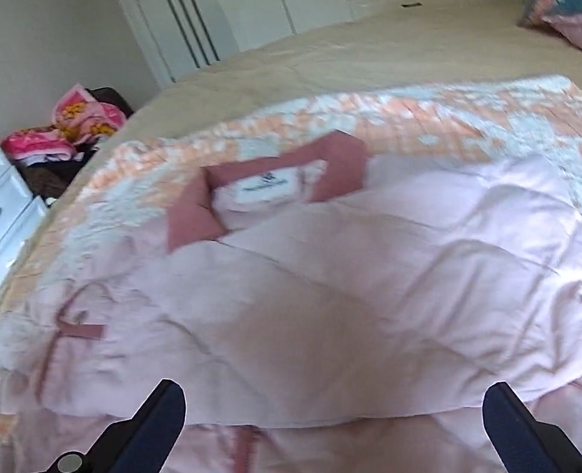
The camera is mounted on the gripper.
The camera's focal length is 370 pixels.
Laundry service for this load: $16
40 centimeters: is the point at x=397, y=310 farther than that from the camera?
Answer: Nope
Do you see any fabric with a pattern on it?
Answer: Yes, there is.
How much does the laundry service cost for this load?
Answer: $16
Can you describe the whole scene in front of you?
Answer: A pale pink garment with a darker pink neckline is laid out on a surface covered with patterned fabric. Two dark gripper tips show at the bottom corners. In the background there is a bright pink bundle on the left and a plain beige area further back.
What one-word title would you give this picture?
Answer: Laundry
